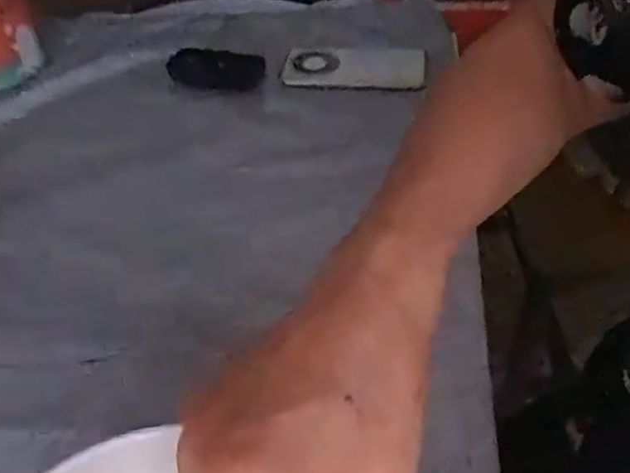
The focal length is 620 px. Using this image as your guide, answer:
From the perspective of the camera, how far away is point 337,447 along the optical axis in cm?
18.9

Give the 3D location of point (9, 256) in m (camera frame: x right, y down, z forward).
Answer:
(-0.272, 0.018, 0.555)

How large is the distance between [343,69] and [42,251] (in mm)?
380

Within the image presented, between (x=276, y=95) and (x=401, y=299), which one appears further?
(x=276, y=95)

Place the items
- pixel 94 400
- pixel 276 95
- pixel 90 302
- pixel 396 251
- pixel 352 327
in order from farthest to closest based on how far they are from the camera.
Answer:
pixel 276 95, pixel 90 302, pixel 94 400, pixel 396 251, pixel 352 327

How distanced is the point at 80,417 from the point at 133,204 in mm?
199

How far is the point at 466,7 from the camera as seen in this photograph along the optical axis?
1197 mm

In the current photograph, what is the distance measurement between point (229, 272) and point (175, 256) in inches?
2.01

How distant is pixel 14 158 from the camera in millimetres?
616

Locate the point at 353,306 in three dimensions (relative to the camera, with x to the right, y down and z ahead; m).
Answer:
(0.013, 0.024, 0.211)

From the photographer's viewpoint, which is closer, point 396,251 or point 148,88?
point 396,251

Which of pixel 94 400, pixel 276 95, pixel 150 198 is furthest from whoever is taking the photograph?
pixel 276 95

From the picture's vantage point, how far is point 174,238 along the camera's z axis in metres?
0.54

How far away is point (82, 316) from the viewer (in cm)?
49.2

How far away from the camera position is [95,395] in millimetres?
445

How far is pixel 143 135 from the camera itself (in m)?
0.64

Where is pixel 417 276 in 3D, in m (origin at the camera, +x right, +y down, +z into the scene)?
(0.037, 0.014, 0.221)

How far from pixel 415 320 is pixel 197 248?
35.3 cm

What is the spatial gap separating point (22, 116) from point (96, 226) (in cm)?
22.2

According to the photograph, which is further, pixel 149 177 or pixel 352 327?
pixel 149 177

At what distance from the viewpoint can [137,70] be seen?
2.282ft

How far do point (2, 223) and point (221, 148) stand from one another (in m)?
0.21

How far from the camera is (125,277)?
20.39 inches
